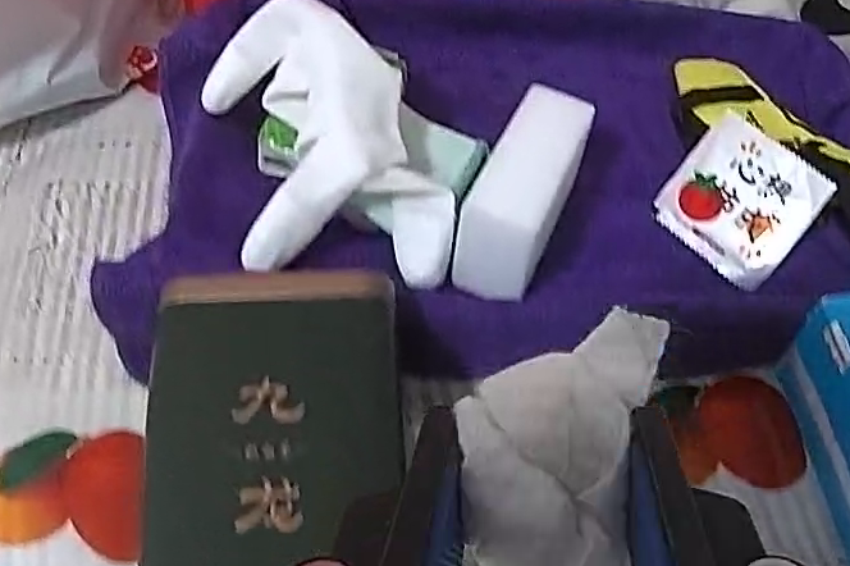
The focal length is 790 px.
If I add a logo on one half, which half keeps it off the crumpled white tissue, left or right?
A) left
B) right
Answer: A
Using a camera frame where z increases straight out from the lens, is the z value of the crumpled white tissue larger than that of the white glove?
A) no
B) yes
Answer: A
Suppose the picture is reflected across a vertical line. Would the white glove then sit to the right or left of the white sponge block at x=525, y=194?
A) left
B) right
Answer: B
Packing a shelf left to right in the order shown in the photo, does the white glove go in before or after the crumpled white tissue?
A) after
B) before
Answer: B
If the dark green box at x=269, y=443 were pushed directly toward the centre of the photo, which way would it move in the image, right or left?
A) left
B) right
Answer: B
